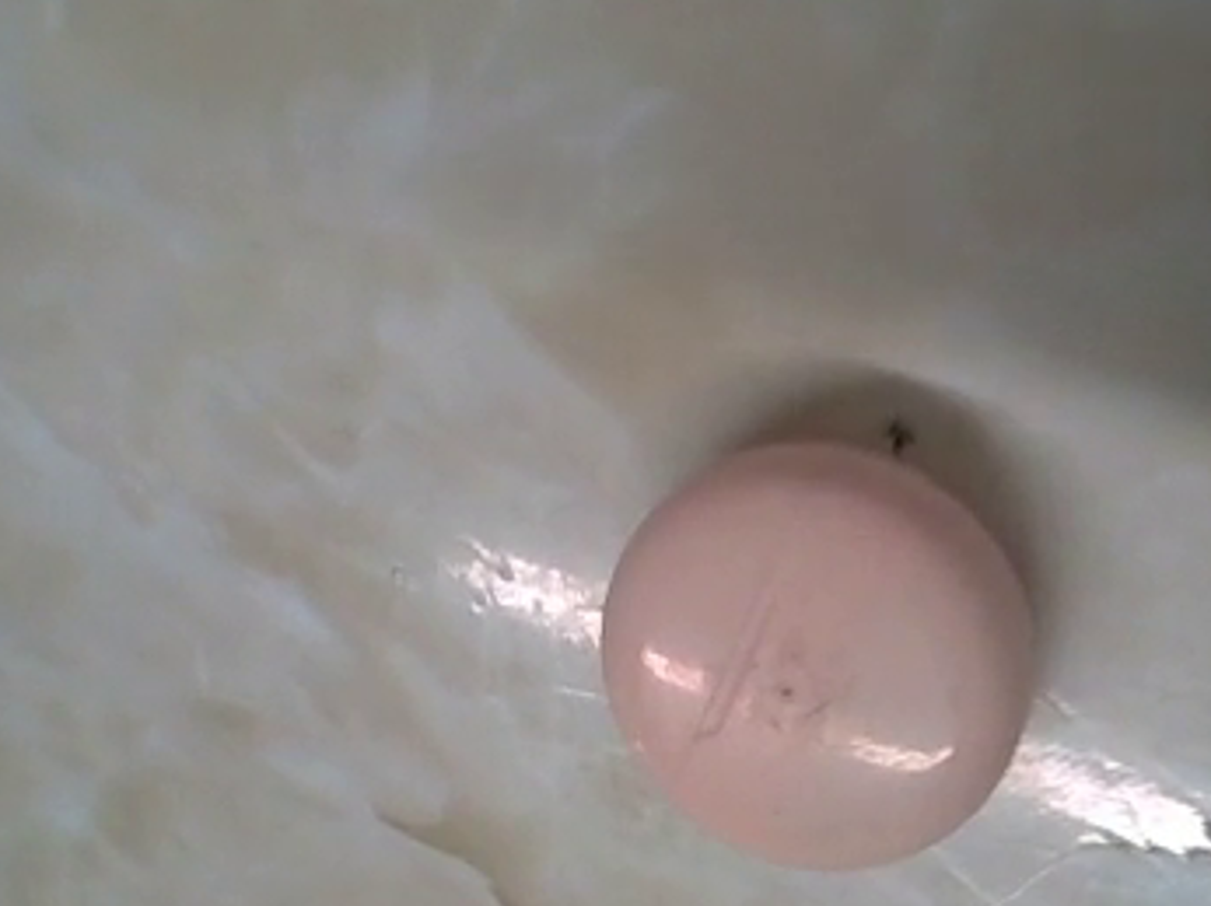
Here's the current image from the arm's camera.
<question>Which half of the frame is the better place to drop a tool that must not touch the round pink plastic disc, left or right? Return JSON.</question>
<answer>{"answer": "left"}</answer>
<question>Which way must the camera pan, right or left, for the round pink plastic disc to leave the frame without ever passing the middle? Return JSON.</question>
<answer>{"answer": "left"}</answer>
